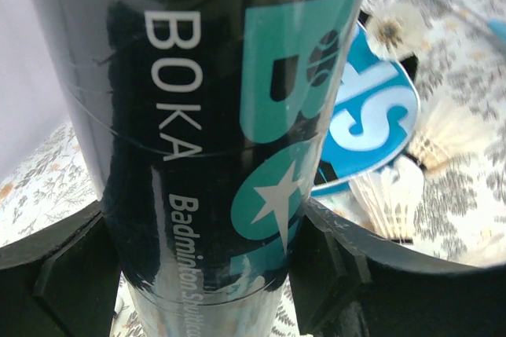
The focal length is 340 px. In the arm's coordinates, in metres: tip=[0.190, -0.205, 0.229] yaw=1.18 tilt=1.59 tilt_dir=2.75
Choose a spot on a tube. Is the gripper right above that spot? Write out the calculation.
Tube: pixel (210, 116)
Spot straight below the gripper: (301, 321)
Error right in the image ≈ 0.031 m, ignoring height (the point only appears left of the landing spot because of the viewpoint)
Error up in the image ≈ -0.036 m, ignoring height (the point only appears above the landing spot because of the viewpoint)
Image right, in the arm's axes = (cos(yaw), sin(yaw)) = (cos(1.18), sin(1.18)) = (0.381, 0.925)
Image up, in the arm's axes = (-sin(yaw), cos(yaw)) = (-0.925, 0.381)
Move = error right · image right + error up · image up = 0.031 · (0.381, 0.925) + (-0.036) · (-0.925, 0.381) = (0.045, 0.015) m
Goal = tip + move = (0.190, -0.205) + (0.045, 0.015) = (0.235, -0.190) m
Distance to move = √(0.045² + 0.015²) = 0.047 m
Lined up (within 0.02 m)? 0.047 ≥ 0.02, so no
